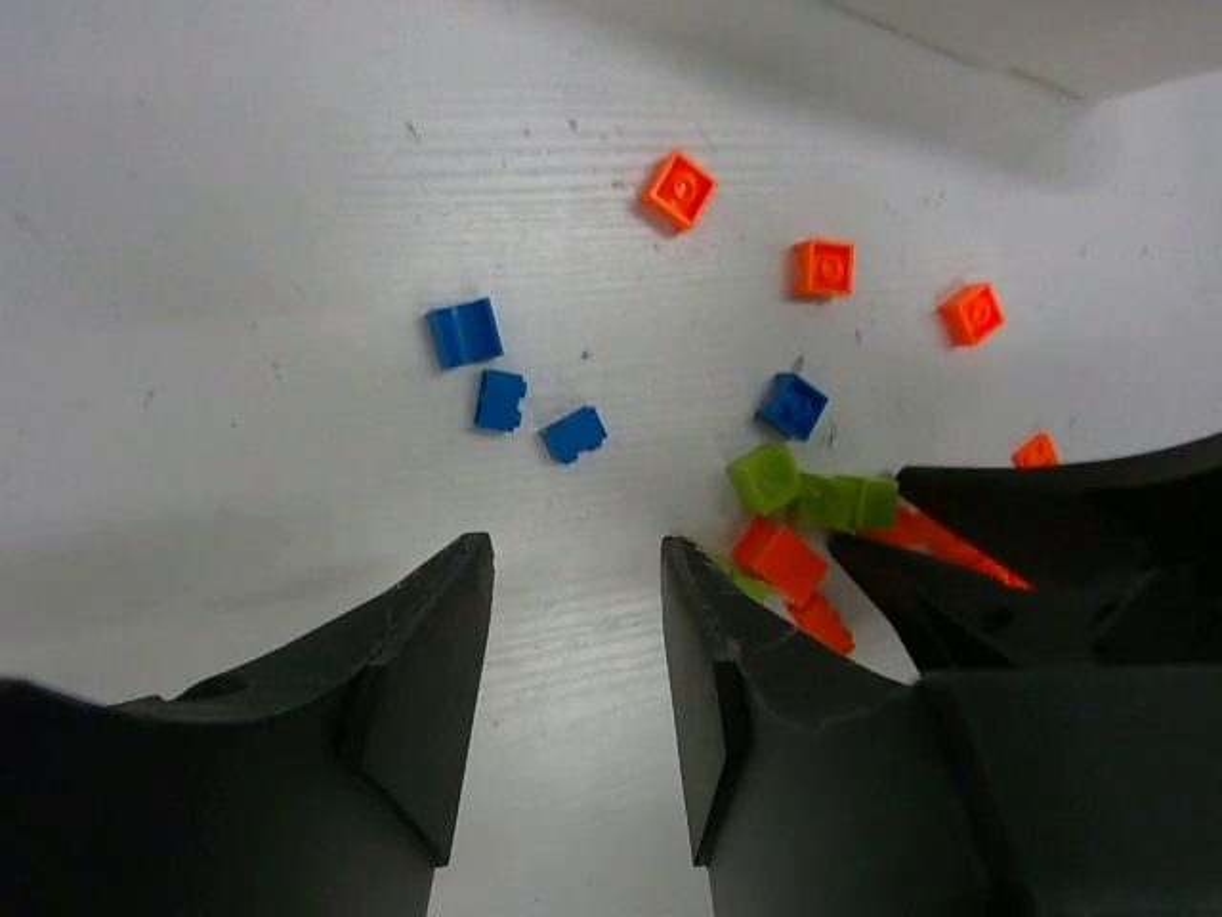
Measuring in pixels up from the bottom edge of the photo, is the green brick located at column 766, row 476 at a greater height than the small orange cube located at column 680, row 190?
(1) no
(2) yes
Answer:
(1) no
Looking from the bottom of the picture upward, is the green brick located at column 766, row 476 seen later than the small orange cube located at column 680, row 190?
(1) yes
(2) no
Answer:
(2) no
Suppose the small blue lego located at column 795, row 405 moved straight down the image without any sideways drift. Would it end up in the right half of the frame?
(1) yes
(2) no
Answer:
(1) yes
